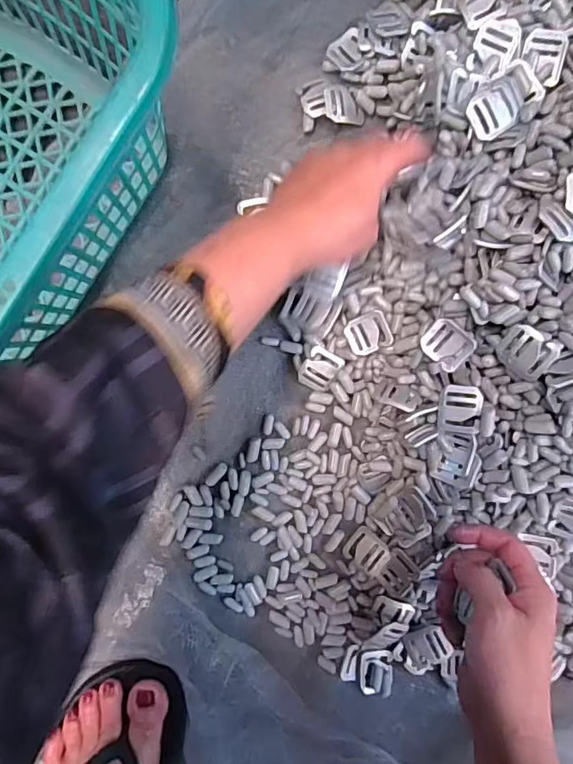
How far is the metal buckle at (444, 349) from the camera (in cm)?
37.6
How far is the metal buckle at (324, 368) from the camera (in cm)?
42.5
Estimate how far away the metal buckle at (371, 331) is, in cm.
40.6
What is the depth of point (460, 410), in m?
0.375
